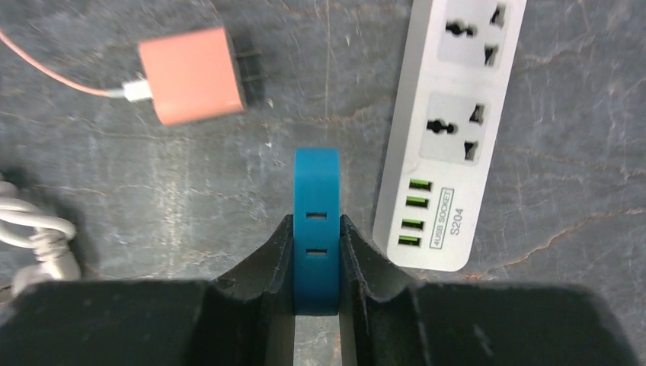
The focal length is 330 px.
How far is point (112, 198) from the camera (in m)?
0.19
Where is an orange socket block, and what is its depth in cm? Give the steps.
Location: (189, 62)
Edge pixels: (149, 85), (236, 67)
Size in the image = √((236 − 149)² + (85 − 67)²) = 89 px
Actual size ≈ 4.3 cm
Depth = focal length × actual size ÷ size in the image = 330 × 4.3 ÷ 89 = 15.9 cm
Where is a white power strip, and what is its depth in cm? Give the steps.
Location: (463, 30)
Edge pixels: (393, 119), (495, 139)
Size in the image = √((495 − 393)² + (139 − 119)²) = 104 px
Actual size ≈ 5.5 cm
Depth = focal length × actual size ÷ size in the image = 330 × 5.5 ÷ 104 = 17.5 cm
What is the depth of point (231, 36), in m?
0.18
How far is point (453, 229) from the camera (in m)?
0.18
